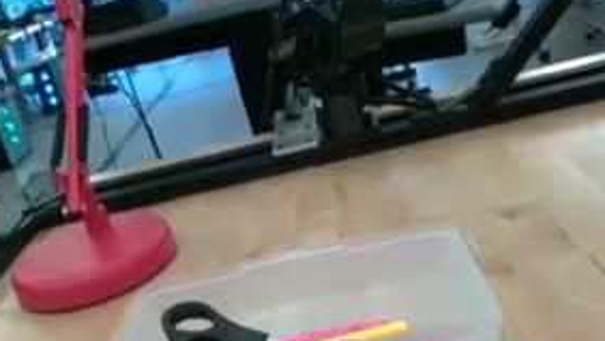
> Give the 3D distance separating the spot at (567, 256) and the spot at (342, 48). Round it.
32 centimeters
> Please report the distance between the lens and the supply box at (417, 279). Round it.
45 centimeters
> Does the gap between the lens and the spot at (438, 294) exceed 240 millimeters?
yes
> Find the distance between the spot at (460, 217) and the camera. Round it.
56 centimeters
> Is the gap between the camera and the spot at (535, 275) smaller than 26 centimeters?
no
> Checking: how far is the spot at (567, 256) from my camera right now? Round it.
46 centimeters
